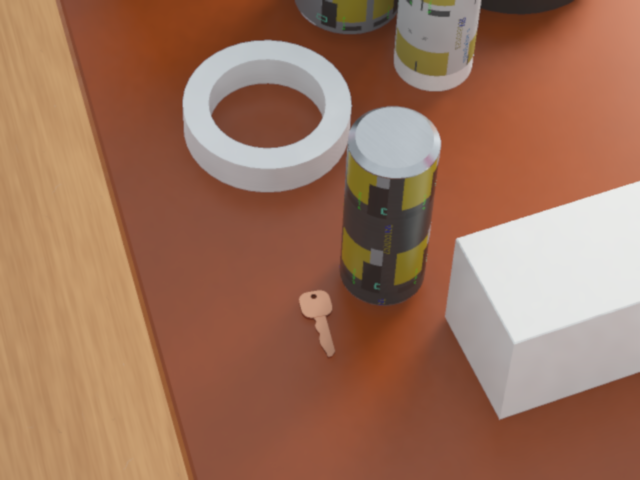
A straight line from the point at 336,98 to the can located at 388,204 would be 17 cm long.
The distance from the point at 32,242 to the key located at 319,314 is 122 cm.
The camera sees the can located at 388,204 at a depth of 116 cm.
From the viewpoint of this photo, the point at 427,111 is 134 cm away.
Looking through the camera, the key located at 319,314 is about 124 cm away.
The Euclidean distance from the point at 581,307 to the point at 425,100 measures 25 cm.
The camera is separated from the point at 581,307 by 115 cm.
